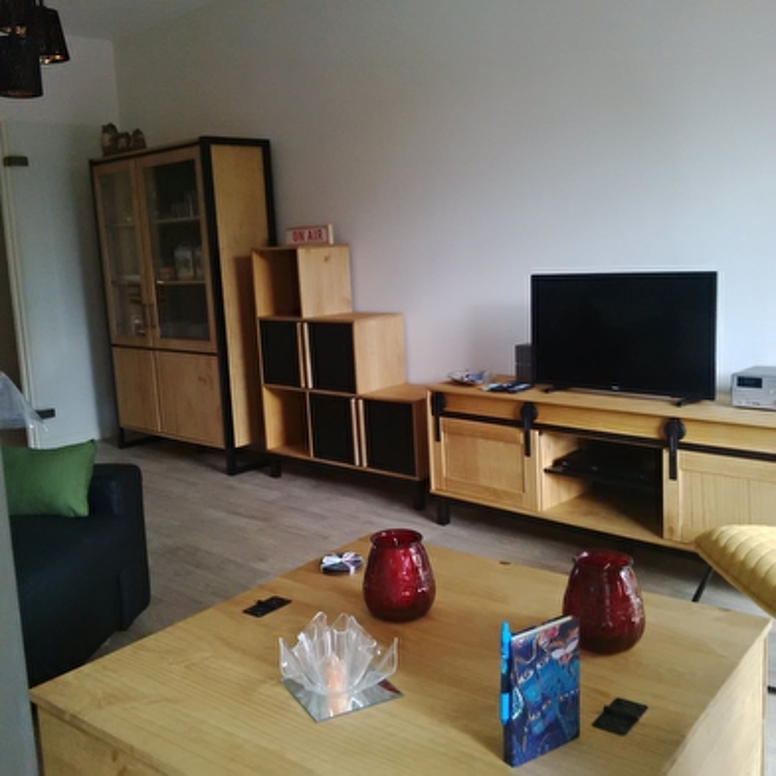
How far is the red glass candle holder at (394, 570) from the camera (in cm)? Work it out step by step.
Endpoints: (399, 528), (399, 622)
Physical span ≈ 17.4 cm
Span in pixels = 622 - 528 = 94 px
Focal length ≈ 900 px
Depth = focal length * physical span / span in pixels = 900 * 17.4 / 94 = 166.6 cm
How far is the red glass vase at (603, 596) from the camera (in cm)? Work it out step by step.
Endpoints: (601, 549), (601, 655)
Physical span ≈ 19.3 cm
Span in pixels = 655 - 549 = 106 px
Depth = focal length * physical span / span in pixels = 900 * 19.3 / 106 = 163.9 cm
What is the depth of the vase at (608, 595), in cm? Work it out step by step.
Endpoints: (601, 549), (601, 655)
Physical span ≈ 17.6 cm
Span in pixels = 655 - 549 = 106 px
Depth = focal length * physical span / span in pixels = 900 * 17.6 / 106 = 149.4 cm
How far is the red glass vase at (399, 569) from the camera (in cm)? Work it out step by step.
Endpoints: (399, 528), (399, 622)
Physical span ≈ 17.4 cm
Span in pixels = 622 - 528 = 94 px
Depth = focal length * physical span / span in pixels = 900 * 17.4 / 94 = 166.6 cm
